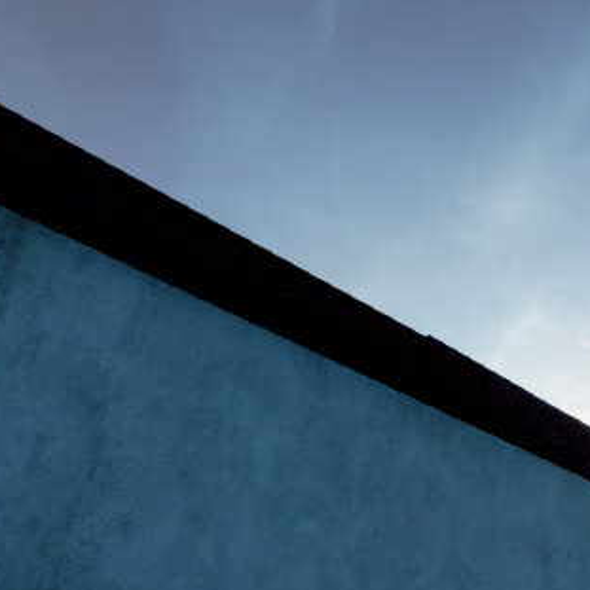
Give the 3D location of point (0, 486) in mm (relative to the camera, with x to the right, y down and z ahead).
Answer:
(-892, 592, 1811)

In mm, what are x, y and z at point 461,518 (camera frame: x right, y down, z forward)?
(802, 1085, 2788)

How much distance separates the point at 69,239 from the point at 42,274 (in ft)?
0.48

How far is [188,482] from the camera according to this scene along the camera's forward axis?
212cm

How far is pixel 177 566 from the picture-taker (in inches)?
80.5

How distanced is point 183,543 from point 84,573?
34 cm

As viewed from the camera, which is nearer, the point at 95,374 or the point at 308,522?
the point at 95,374

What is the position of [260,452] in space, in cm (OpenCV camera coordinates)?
(-13, 62, 229)

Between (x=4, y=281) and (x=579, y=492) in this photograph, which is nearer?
(x=4, y=281)

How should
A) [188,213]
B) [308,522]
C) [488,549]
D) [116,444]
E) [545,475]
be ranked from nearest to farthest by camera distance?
[116,444]
[188,213]
[308,522]
[488,549]
[545,475]

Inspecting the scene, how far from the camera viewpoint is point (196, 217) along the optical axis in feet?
7.24

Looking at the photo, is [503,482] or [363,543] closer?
[363,543]

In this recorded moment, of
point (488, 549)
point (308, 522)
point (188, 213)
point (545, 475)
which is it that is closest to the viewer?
point (188, 213)

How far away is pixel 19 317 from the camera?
6.31 ft

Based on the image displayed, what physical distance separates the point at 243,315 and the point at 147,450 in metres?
0.60

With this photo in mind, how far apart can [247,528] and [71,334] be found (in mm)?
951

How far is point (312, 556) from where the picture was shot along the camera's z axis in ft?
7.65

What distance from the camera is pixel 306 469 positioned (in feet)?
7.81

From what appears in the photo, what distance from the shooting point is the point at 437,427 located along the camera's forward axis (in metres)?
2.79

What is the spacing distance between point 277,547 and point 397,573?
2.10ft

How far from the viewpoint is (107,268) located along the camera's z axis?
2095mm

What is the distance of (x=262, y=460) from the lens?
2285 millimetres

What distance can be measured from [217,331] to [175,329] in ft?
0.53
